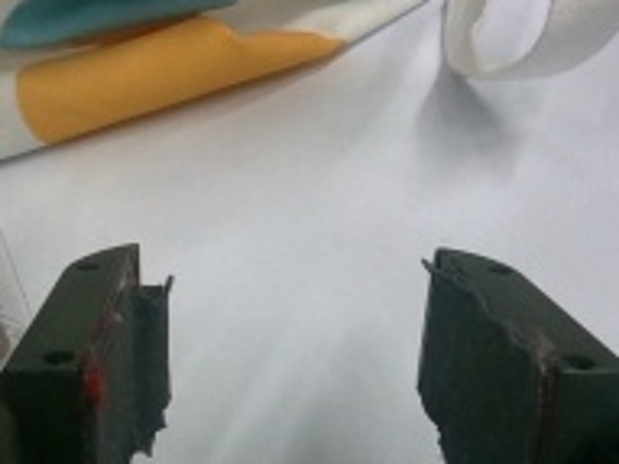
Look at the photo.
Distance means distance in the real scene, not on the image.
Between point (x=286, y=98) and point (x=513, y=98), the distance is 2.5 inches.
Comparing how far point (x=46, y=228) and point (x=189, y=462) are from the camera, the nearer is point (x=189, y=462).
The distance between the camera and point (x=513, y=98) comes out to 8.2 inches.
